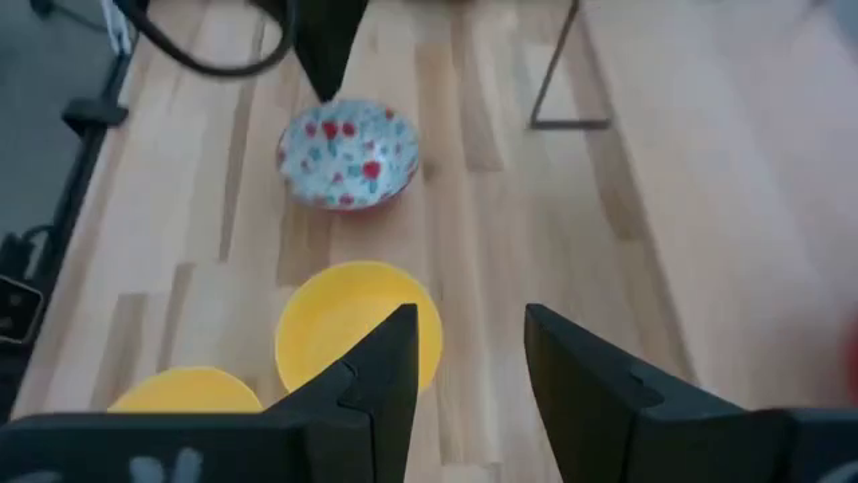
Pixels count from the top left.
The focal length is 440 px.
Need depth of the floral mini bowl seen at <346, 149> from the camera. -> I'd say 39.0 centimeters.
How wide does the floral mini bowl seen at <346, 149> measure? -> 11.7 centimeters, roughly.
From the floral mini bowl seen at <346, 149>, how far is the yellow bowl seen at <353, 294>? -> It's about 13.0 centimeters.
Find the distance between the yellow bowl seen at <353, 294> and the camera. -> Roughly 35.8 centimeters.
